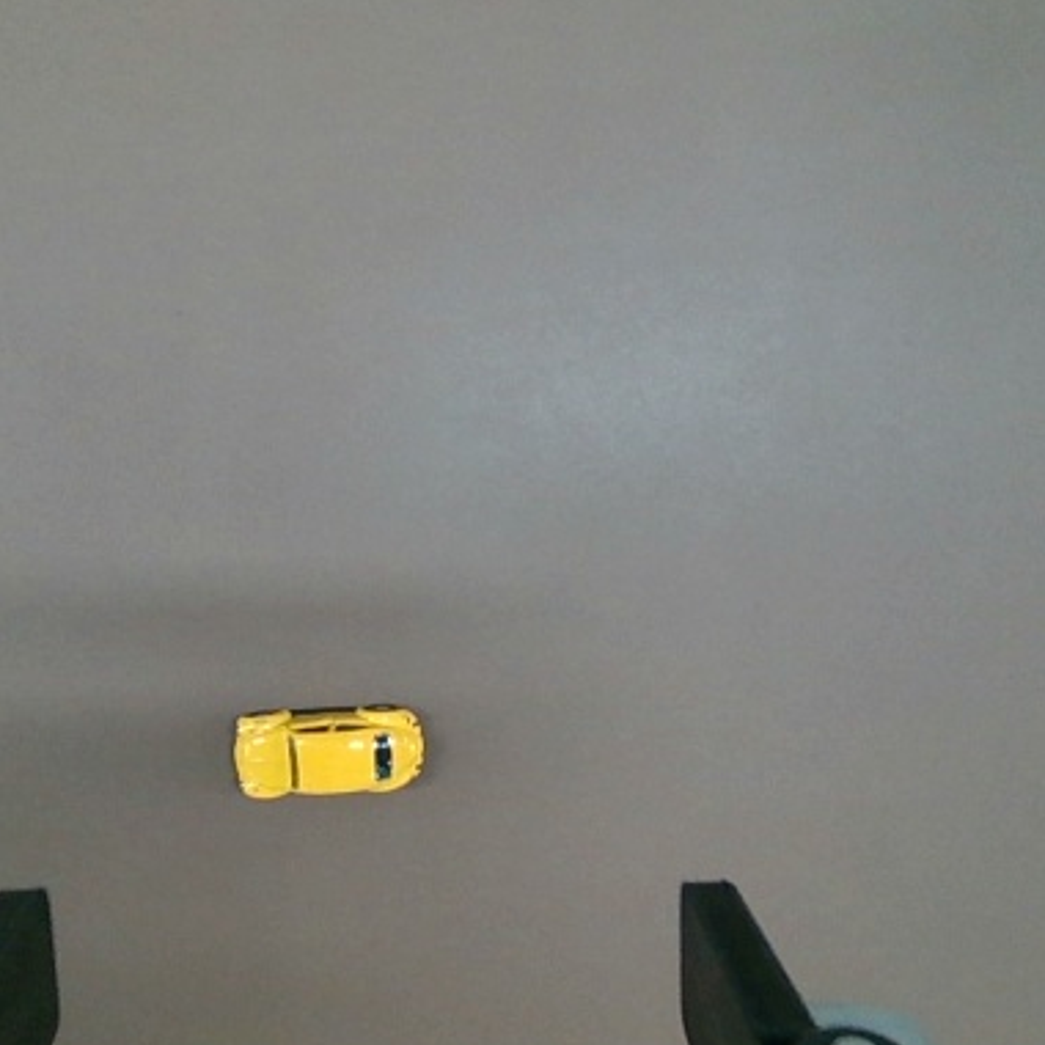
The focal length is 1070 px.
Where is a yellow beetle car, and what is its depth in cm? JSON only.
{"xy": [334, 749], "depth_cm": 57.9}
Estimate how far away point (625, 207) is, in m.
0.597
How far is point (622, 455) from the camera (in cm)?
60.3
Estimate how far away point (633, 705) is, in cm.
61.0
